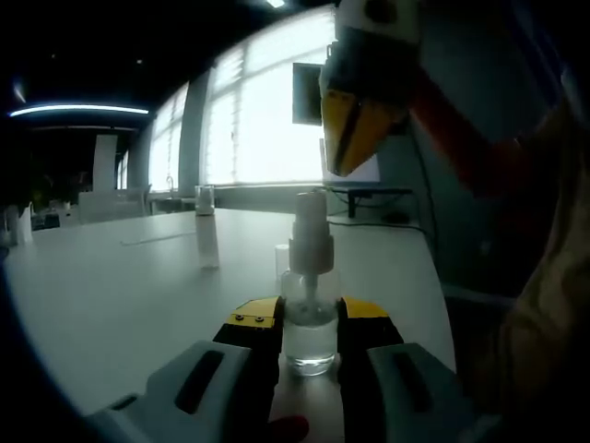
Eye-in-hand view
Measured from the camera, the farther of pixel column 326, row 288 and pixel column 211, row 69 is pixel column 211, row 69.
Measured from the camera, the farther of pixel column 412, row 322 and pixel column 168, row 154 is pixel column 168, row 154.
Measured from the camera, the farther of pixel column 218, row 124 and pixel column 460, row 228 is pixel column 218, row 124.
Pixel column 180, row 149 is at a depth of 242 centimetres.
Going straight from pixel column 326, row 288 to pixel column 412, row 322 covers 11 centimetres.
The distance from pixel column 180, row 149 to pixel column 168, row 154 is 60 centimetres.
